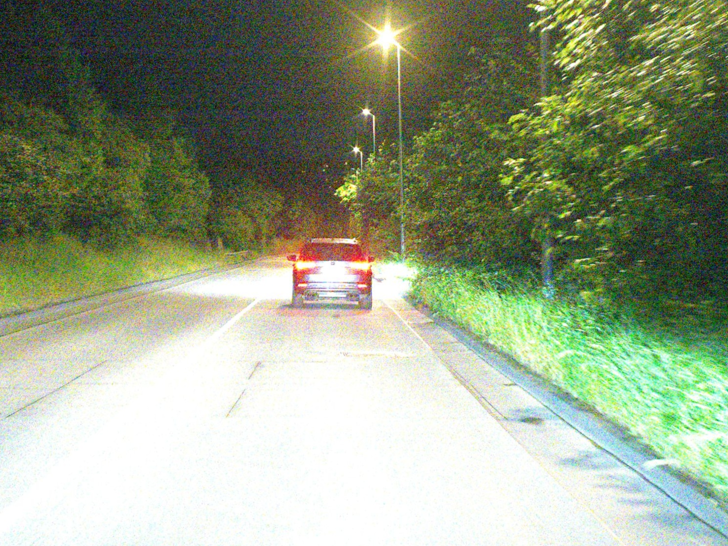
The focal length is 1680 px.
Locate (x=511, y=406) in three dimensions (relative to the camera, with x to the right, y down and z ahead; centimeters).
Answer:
(138, 124, 1580)

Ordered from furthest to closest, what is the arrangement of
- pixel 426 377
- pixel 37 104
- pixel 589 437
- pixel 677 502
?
1. pixel 37 104
2. pixel 426 377
3. pixel 589 437
4. pixel 677 502

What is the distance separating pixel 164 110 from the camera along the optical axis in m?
67.9

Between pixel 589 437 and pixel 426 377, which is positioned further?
pixel 426 377

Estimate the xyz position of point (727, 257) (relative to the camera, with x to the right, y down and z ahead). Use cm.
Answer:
(240, -10, 1116)

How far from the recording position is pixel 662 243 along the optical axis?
44.6ft

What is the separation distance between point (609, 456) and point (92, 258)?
31.0 m

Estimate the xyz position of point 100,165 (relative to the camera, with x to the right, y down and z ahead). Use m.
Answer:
(-7.19, -2.90, 45.71)

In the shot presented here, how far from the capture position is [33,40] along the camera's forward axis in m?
44.7

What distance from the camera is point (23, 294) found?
100 ft

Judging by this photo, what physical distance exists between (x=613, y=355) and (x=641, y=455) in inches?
95.9

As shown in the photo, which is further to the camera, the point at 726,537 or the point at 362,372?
the point at 362,372

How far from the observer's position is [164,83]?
6850 cm

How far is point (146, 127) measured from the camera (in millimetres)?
67087

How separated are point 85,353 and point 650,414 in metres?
12.0

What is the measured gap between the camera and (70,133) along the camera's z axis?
133 ft

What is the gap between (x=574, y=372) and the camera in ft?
51.5

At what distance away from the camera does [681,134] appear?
35.3ft

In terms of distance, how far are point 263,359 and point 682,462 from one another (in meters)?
11.4

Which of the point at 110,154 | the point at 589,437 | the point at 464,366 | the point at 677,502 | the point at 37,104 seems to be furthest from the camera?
the point at 110,154

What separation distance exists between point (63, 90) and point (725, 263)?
3578cm

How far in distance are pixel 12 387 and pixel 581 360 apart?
5.91 m
